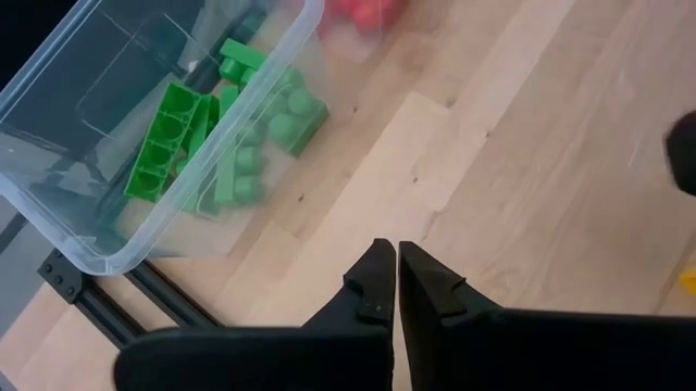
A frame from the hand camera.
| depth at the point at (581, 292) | 11.9 in. |
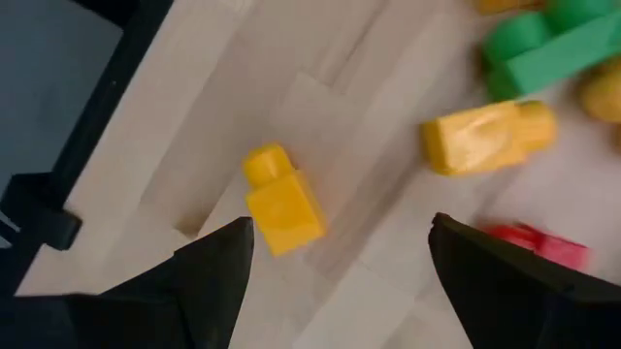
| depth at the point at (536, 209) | 7.2 in. |
